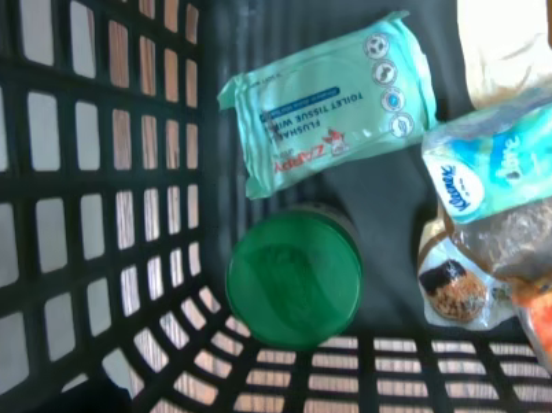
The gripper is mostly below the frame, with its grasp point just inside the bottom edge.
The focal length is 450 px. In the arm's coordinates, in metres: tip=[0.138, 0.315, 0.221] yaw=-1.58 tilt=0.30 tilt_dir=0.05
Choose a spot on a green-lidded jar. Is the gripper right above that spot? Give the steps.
Green-lidded jar: at (295, 273)
Spot straight below the gripper: (339, 282)
Gap right in the picture ~ -0.021 m
Gap up in the picture ~ 0.003 m
Picture right, in the arm's axes = (cos(yaw), sin(yaw)) = (cos(-1.58), sin(-1.58)) = (-0.009, -1.000)
Picture up, in the arm's axes = (-sin(yaw), cos(yaw)) = (1.000, -0.009)
Move = gap right * picture right + gap up * picture up = -0.021 * (-0.009, -1.000) + 0.003 * (1.000, -0.009) = (0.003, 0.021) m
Goal = tip + move = (0.138, 0.315) + (0.003, 0.021) = (0.141, 0.336) m
Length of the move = sqrt(0.003**2 + 0.021**2) = 0.021 m
Lined up (within 0.02 m)? 0.021 >= 0.02, so no
